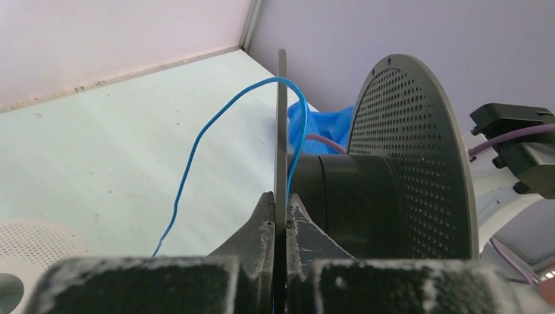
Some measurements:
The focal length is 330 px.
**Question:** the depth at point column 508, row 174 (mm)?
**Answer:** ~332 millimetres

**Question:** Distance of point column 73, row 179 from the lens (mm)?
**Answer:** ~555 millimetres

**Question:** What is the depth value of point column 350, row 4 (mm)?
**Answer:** ~820 millimetres

